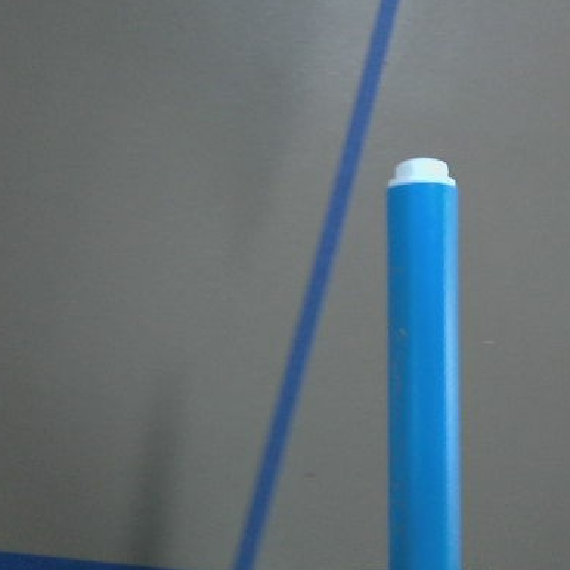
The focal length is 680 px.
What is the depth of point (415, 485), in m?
0.130
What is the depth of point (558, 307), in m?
0.379
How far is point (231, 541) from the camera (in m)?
0.329
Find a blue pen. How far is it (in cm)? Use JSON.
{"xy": [420, 195], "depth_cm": 13.3}
